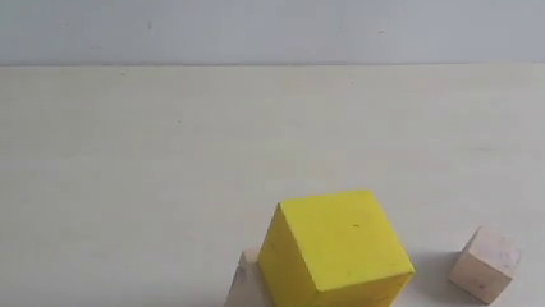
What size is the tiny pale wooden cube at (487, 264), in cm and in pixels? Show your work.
Actual size ≈ 5.5 cm
Edge pixels: (469, 292), (506, 236)
Size in the image = √((506 - 469)² + (292 - 236)²) = 67 px
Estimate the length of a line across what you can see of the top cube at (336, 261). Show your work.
Actual size ≈ 8.7 cm
Edge pixels: (263, 272), (406, 252)
Size in the image = √((406 - 263)² + (272 - 252)²) = 144 px
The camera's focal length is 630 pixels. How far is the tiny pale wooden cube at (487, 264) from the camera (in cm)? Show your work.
Depth = focal length · actual size / size in the image = 630 · 5.5 / 67 = 51.7 cm
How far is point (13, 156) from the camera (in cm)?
49.8
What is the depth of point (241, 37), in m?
0.62
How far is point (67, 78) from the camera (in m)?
0.57
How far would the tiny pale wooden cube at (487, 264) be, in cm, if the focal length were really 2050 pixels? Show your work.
Depth = focal length · actual size / size in the image = 2050 · 5.5 / 67 = 168.3 cm
